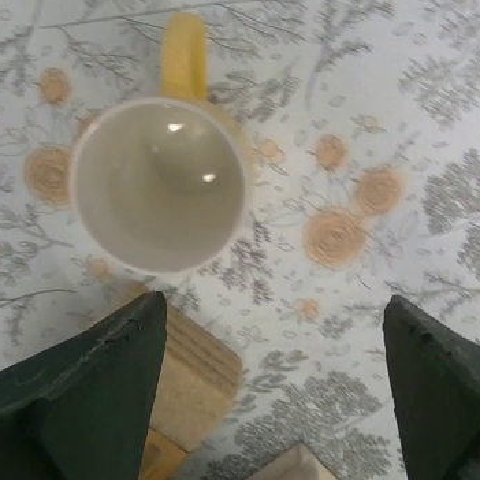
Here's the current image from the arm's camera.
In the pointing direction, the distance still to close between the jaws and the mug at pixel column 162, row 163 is 166 millimetres.
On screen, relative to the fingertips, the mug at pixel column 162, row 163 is higher.
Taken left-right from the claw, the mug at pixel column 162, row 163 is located 71 millimetres to the left.
